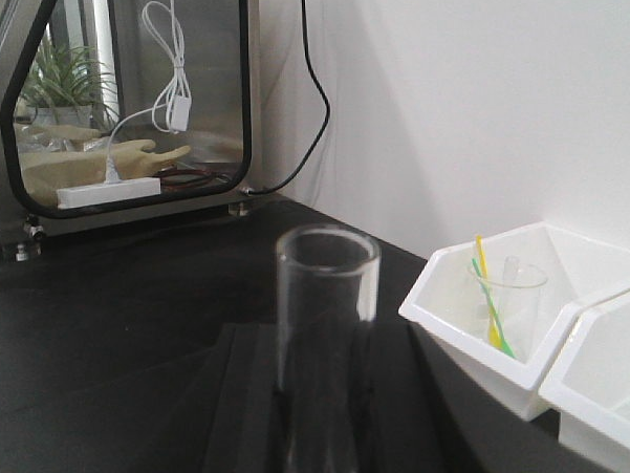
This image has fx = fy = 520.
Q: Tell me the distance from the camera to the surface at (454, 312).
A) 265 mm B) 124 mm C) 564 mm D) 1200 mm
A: C
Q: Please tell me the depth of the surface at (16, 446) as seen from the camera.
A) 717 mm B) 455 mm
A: B
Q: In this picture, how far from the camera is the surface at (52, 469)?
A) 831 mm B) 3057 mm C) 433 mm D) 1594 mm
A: C
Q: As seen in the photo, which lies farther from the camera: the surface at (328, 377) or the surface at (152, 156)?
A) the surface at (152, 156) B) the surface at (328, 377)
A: A
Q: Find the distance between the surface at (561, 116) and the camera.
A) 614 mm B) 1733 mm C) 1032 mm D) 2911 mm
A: A
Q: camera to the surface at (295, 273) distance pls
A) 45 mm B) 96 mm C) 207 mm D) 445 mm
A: B
